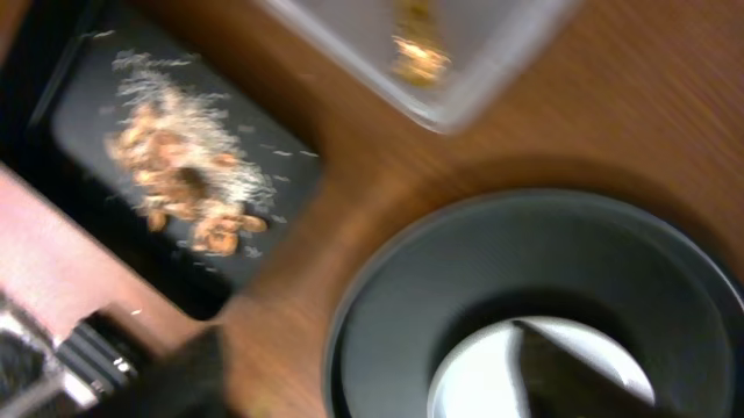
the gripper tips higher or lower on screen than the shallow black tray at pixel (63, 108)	lower
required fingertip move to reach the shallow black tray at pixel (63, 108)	28.8 cm left; 0.3 cm up; 28.2 cm forward
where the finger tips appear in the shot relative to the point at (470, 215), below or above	below
